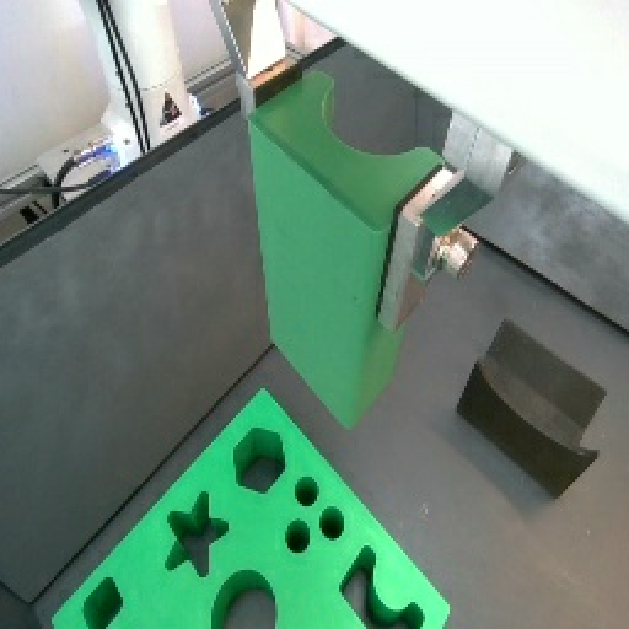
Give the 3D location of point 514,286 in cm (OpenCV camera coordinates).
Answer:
(29.9, -3.4, 55.1)

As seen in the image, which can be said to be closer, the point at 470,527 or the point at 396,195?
the point at 396,195

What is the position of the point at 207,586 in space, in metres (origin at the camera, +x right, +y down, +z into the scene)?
(-0.083, 0.168, 0.319)

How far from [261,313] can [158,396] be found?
143 mm

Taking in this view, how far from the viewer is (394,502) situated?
402 mm

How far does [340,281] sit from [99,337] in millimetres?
338

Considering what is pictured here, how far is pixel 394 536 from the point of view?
1.261 feet

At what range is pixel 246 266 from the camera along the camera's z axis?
1.569 ft

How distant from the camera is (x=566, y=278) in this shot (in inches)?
20.90

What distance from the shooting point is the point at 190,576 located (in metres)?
0.322

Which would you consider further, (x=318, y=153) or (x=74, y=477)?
(x=74, y=477)

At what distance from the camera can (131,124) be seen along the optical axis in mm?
572

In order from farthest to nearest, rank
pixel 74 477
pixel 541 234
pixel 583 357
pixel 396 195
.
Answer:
pixel 541 234 → pixel 583 357 → pixel 74 477 → pixel 396 195

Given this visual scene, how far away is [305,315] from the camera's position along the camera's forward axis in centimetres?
16.8

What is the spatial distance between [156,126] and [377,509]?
505 millimetres

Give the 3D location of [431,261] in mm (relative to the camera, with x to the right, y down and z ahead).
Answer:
(36, -12, 112)

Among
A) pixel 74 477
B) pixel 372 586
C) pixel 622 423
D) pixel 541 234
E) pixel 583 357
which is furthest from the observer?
pixel 541 234

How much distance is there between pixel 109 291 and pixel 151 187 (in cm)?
9.5

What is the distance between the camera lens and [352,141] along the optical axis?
56.9 cm

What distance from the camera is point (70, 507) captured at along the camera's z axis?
36.9 cm

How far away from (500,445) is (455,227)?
0.386 meters

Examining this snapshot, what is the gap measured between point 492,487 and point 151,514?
34.5 cm

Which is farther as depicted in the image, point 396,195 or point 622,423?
point 622,423
